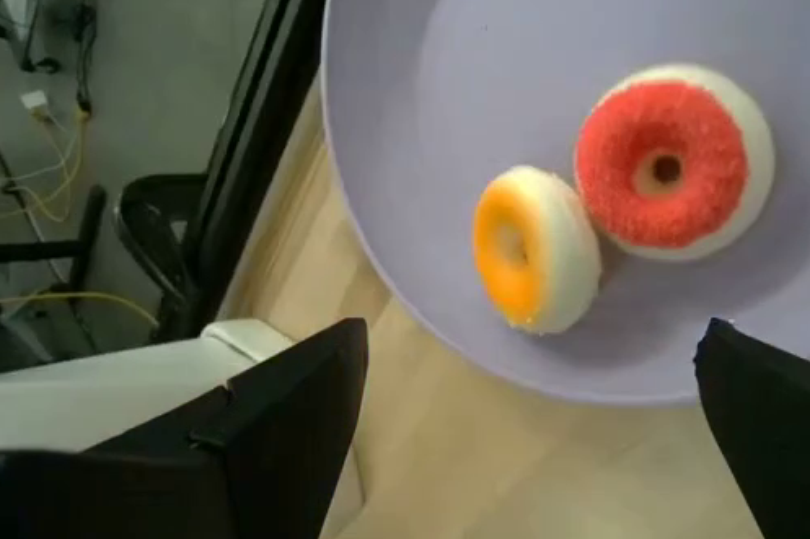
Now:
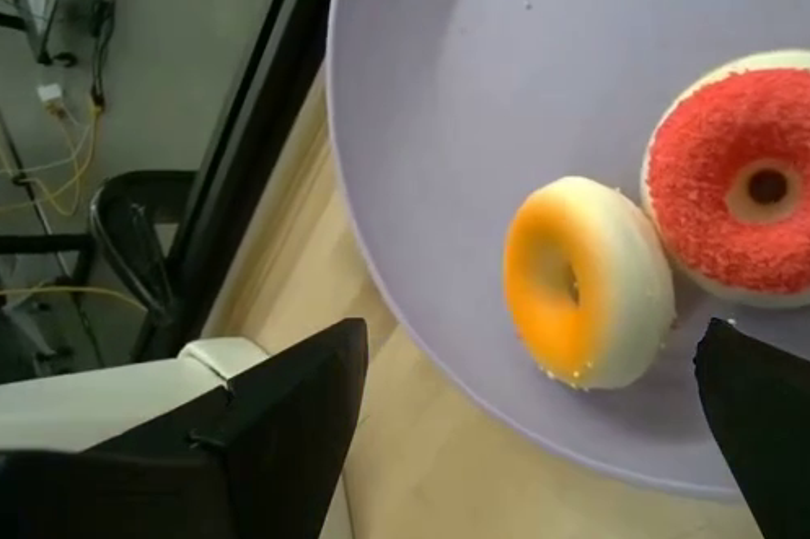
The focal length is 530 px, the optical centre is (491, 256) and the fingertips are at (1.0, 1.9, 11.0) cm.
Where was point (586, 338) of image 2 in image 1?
[535, 293]
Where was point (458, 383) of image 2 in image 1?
[442, 339]
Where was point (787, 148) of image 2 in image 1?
[672, 141]
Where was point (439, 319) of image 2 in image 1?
[424, 287]
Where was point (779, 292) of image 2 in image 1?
[671, 247]
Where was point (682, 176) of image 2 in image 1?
[598, 164]
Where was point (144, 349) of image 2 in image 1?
[166, 330]
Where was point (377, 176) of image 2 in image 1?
[369, 170]
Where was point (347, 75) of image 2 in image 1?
[341, 81]
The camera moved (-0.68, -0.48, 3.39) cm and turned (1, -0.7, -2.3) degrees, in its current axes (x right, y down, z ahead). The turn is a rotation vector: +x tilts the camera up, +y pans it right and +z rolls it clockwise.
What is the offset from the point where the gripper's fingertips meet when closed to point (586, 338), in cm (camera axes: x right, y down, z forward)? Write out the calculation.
Same point in image 1: (535, 293)
Lens distortion: small
Without the rotation = (535, 293) rotated by (-1, 0.7, 2.3) degrees = (540, 304)
Shift in x = 540 - 586 = -46 px
Pixels from centre = 540 - 491 = 49 px
Depth = (focal length * move right - pixels from centre * move ahead) / shift = (530 * (-0.68) - 49 * 3.39) / (-46) = (-360.4 - 166.11) / (-46) = -526.51 / (-46) = 11.4 cm
Right of the camera = (x - centre x) * depth / focal length = (586 - 491) * 11.4 / 530 = 2.0 cm
Down from the camera = (y - centre y) * depth / focal length = (338 - 256) * 11.4 / 530 = 1.8 cm
From the fingertips = (right, down, depth) - fingertips = (2.0, 1.8, 11.4) - (1.0, 1.9, 11.0) = (1.0, -0.1, 0.4) cm
If I closed now, would that point be between the fingertips? yes
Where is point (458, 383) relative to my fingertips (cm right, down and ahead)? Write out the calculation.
Same point in image 1: (442, 339)
Lens distortion: small
Without the rotation = (442, 339) rotated by (-1, 0.7, 2.3) degrees = (445, 346)
Shift in y = 346 - 383 = -37 px
Pixels from centre = 346 - 256 = 90 px
Depth = (focal length * move down - pixels from centre * move ahead) / shift = (530 * (-0.48) - 90 * 3.39) / (-37) = (-254.4 - 305.1) / (-37) = -559.5 / (-37) = 15.1 cm
Right of the camera = (x - centre x) * depth / focal length = (458 - 491) * 15.1 / 530 = -0.9 cm
Down from the camera = (y - centre y) * depth / focal length = (383 - 256) * 15.1 / 530 = 3.6 cm
From the fingertips = (right, down, depth) - fingertips = (-0.9, 3.6, 15.1) - (1.0, 1.9, 11.0) = (-1.9, 1.7, 4.1) cm
If I closed now, would that point be between the fingertips? no
